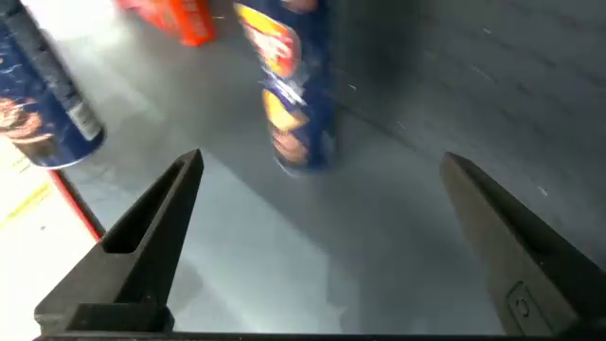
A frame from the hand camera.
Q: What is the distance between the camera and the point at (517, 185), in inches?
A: 11.3 in
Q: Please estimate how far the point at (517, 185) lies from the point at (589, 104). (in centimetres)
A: 10.1 cm
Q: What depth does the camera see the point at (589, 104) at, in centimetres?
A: 20.4 cm
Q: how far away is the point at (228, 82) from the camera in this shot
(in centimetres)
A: 46.4 cm
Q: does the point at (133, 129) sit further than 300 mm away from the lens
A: yes
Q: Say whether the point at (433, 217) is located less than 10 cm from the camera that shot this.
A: no
